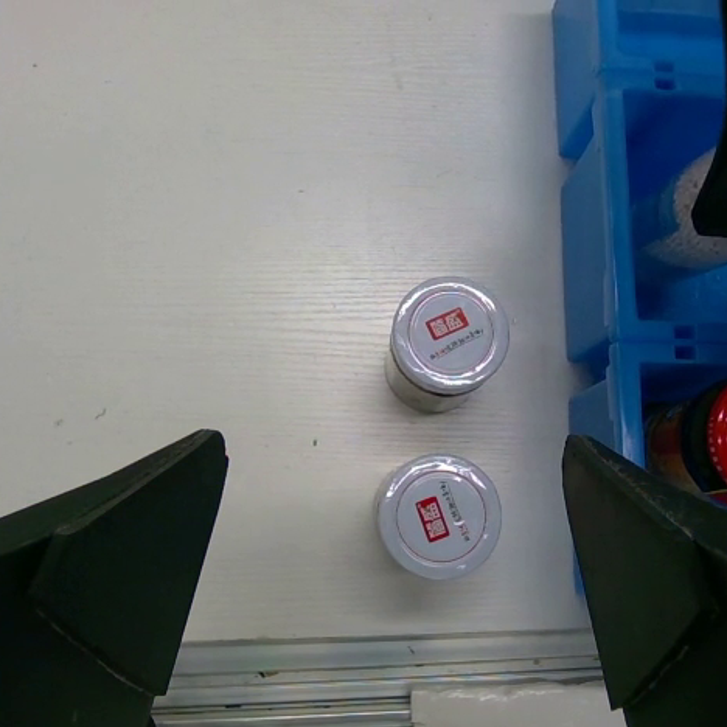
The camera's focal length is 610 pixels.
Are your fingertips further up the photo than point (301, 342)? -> No.
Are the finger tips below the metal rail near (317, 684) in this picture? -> No.
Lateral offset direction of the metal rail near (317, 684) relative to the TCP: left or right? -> Hmm, left.
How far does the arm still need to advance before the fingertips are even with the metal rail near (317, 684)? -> That'd be 0.008 meters.
